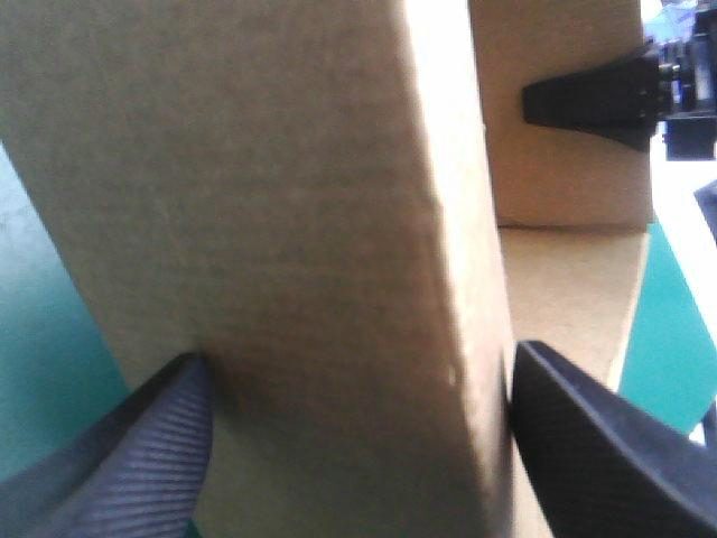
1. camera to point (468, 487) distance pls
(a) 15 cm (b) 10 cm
b
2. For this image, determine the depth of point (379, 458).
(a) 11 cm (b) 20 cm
a
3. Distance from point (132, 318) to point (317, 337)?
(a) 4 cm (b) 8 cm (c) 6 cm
c
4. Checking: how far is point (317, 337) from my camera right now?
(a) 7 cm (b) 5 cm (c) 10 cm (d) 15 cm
c
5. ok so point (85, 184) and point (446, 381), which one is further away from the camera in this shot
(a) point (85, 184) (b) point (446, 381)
a
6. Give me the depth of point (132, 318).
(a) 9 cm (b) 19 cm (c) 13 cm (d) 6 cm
c
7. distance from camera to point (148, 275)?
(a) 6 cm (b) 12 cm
b
